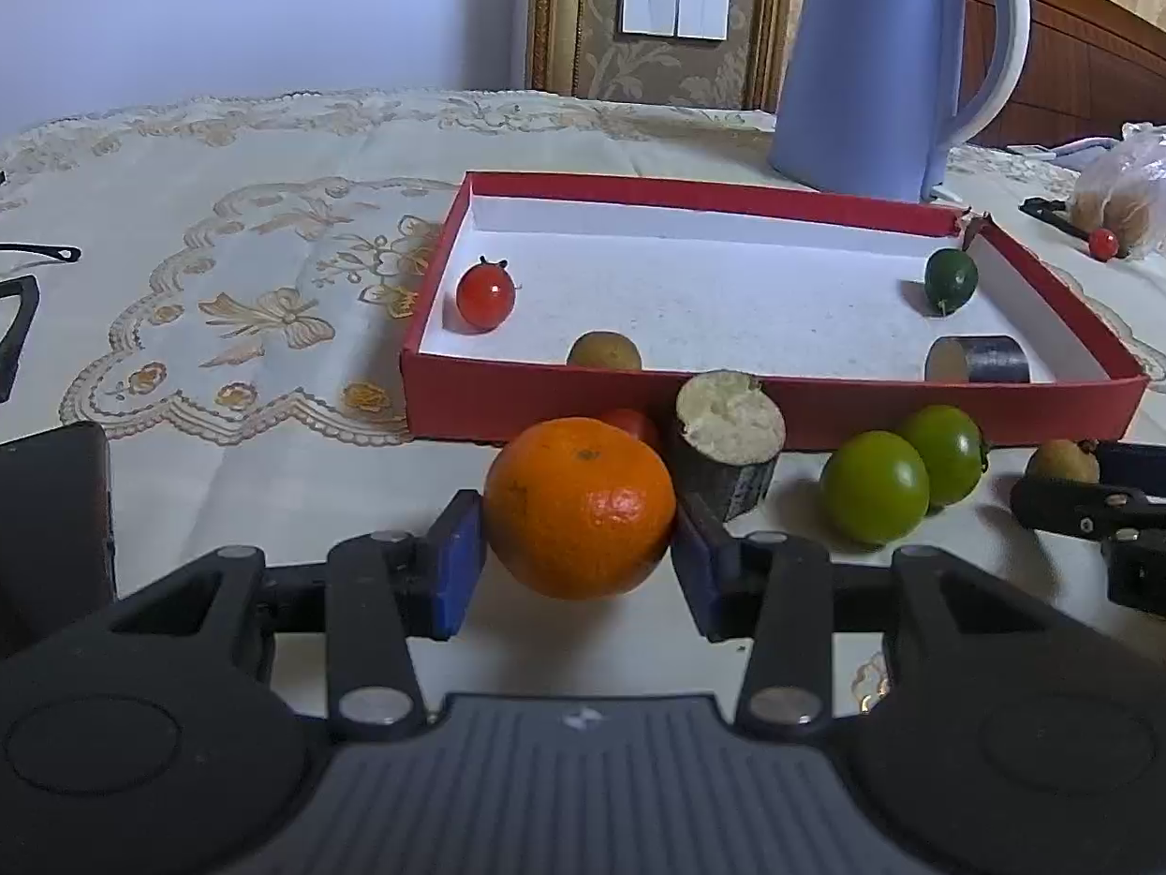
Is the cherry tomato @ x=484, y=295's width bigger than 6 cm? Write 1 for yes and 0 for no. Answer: 0
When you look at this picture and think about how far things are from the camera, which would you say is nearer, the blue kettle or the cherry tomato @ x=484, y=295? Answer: The cherry tomato.
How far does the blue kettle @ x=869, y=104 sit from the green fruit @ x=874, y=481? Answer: About 38.1 cm.
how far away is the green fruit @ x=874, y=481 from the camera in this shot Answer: About 19.0 cm.
